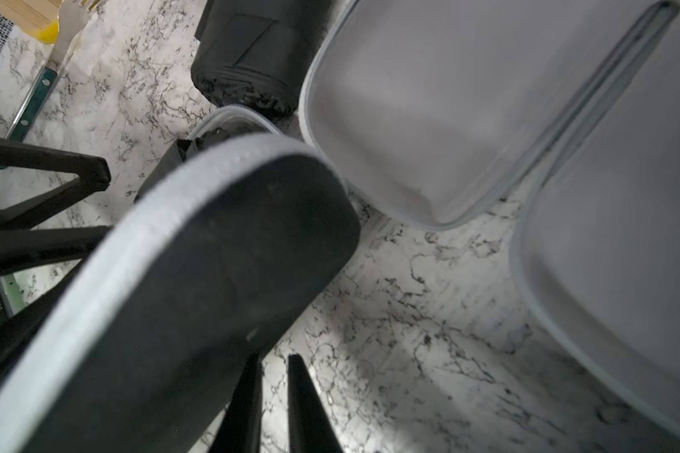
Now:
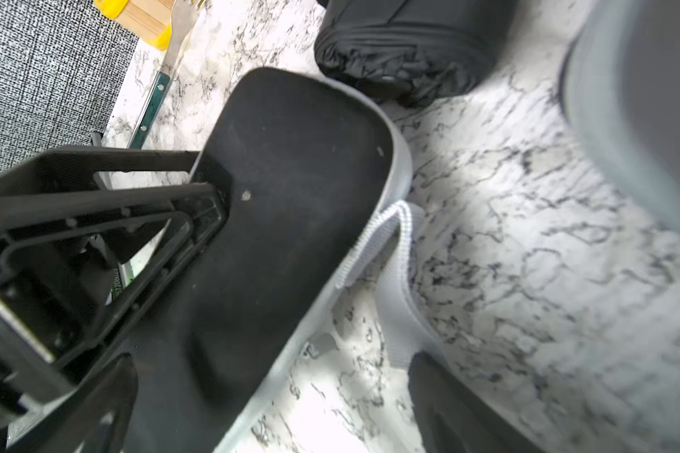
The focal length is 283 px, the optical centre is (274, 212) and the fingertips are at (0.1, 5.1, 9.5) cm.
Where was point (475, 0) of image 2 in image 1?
[283, 62]
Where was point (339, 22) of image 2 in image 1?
[204, 58]
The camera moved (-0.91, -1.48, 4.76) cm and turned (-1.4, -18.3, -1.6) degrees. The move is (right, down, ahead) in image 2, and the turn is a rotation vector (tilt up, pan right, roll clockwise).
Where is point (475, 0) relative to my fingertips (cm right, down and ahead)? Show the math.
Match in image 1: (283, 62)
Lens distortion: small
Without the rotation = (283, 62) rotated by (1.4, 18.3, 1.6) degrees = (383, 44)
Parallax in x = 383 - 475 = -92 px
Pixels from centre = 383 - 274 = 109 px
Depth = (focal length * move right - pixels from centre * move ahead) / parallax = (283 * (-0.91) - 109 * 4.76) / (-92) = (-257.53 - 518.84) / (-92) = -776.37 / (-92) = 8.4 cm
Right of the camera ≈ 6.0 cm
Down from the camera ≈ -5.9 cm
Offset = (right, down, depth) - fingertips = (6.0, -5.9, 8.4) - (0.1, 5.1, 9.5) = (5.9, -11.0, -1.1) cm
Is that point where the fingertips would close? no
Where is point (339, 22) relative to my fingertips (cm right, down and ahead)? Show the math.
Match in image 1: (204, 58)
Lens distortion: small
Without the rotation = (204, 58) rotated by (1.4, 18.3, 1.6) degrees = (300, 52)
Parallax in x = 300 - 339 = -39 px
Pixels from centre = 300 - 274 = 26 px
Depth = (focal length * move right - pixels from centre * move ahead) / parallax = (283 * (-0.91) - 26 * 4.76) / (-39) = (-257.53 - 123.76) / (-39) = -381.29 / (-39) = 9.8 cm
Right of the camera ≈ 2.2 cm
Down from the camera ≈ -6.1 cm
Offset = (right, down, depth) - fingertips = (2.2, -6.1, 9.8) - (0.1, 5.1, 9.5) = (2.1, -11.2, 0.3) cm
Is that point where the fingertips would close? no
